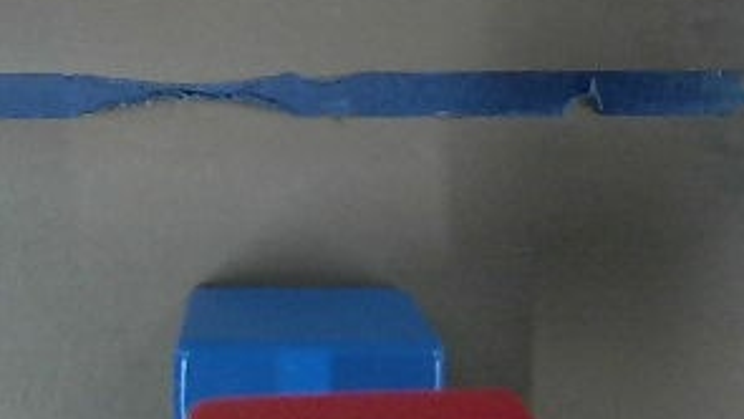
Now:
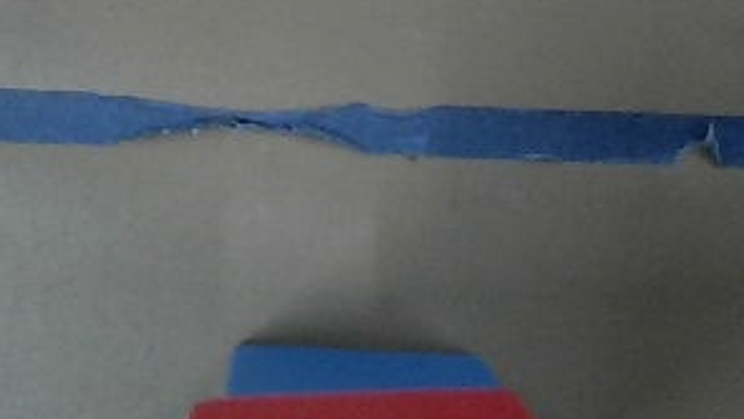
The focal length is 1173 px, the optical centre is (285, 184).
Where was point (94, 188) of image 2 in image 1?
[63, 156]
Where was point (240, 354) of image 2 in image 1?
[196, 295]
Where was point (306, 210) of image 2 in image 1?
[248, 168]
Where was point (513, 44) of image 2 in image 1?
[420, 16]
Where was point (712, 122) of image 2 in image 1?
[594, 76]
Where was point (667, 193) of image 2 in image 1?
[558, 140]
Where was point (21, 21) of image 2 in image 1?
out of view
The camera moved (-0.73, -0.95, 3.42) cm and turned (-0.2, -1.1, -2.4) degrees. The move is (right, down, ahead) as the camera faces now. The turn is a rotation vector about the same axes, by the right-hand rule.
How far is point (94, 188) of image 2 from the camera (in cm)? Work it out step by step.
Same point in image 1: (63, 156)
Lens distortion: small
Without the rotation = (63, 156) rotated by (0.2, 1.1, 2.4) degrees = (88, 143)
Shift in y = 143 − 188 = -45 px
Pixels from centre = 143 − 184 = -41 px
Depth = (focal length × move down − pixels from centre × move ahead) ÷ shift = (1173 × (-0.95) − (-41) × 3.42) ÷ (-45) = (-1114.35 − (-140.22)) ÷ (-45) = -974.13 ÷ (-45) = 21.6 cm
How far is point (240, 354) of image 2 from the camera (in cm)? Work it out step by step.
Same point in image 1: (196, 295)
Lens distortion: small
Without the rotation = (196, 295) rotated by (0.2, 1.1, 2.4) degrees = (214, 287)
Shift in y = 287 − 354 = -67 px
Pixels from centre = 287 − 184 = 103 px
Depth = (focal length × move down − pixels from centre × move ahead) ÷ shift = (1173 × (-0.95) − 103 × 3.42) ÷ (-67) = (-1114.35 − 352.26) ÷ (-67) = -1466.61 ÷ (-67) = 21.9 cm
